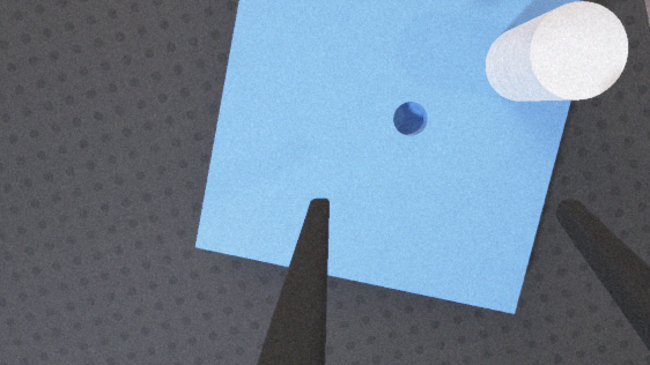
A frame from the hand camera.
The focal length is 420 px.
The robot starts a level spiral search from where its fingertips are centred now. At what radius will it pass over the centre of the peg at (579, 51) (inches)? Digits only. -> 3
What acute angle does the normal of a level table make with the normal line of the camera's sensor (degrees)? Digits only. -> 11
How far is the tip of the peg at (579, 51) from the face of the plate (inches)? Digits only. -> 2
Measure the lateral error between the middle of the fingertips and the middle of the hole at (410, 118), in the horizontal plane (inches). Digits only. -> 1
